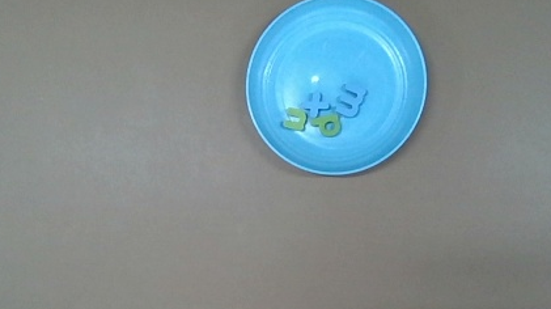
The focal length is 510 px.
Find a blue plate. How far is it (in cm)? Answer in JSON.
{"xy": [337, 66], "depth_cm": 57.9}
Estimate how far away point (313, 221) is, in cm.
60.1
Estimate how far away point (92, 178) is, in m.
0.624
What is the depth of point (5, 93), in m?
0.627
